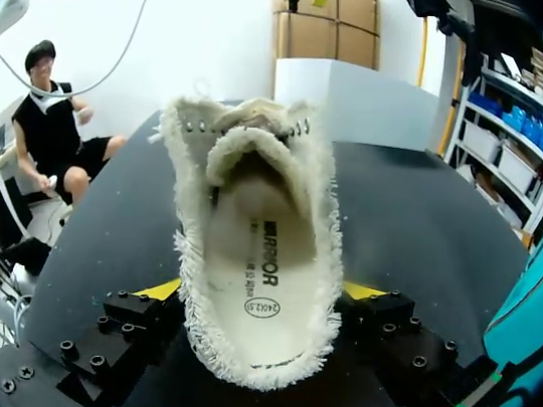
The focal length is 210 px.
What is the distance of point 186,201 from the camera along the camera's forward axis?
9.4 centimetres

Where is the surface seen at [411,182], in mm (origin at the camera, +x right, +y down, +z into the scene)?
(207, -32, 265)

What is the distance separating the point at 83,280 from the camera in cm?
10.7

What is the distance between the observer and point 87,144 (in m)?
0.857

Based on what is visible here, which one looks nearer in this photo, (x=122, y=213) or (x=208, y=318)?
(x=208, y=318)

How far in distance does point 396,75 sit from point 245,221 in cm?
169.3

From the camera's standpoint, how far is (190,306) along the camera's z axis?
0.072 metres

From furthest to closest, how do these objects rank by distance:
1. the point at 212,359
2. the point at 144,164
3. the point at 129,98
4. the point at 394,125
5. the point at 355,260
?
the point at 129,98 > the point at 394,125 > the point at 144,164 > the point at 355,260 > the point at 212,359

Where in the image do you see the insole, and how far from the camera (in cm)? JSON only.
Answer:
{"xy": [258, 261], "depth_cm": 11.9}

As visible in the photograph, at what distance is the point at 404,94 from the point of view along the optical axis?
0.308 meters

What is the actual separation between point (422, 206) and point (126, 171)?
1.272ft

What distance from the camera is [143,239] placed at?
0.149 meters

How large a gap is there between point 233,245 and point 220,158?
0.052 m

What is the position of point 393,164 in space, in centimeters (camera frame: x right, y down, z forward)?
(20.1, -6.5, 30.6)

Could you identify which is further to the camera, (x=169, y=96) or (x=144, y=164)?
(x=169, y=96)

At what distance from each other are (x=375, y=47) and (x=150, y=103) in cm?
173.9

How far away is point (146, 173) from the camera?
0.765ft

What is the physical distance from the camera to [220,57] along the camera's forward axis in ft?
3.809
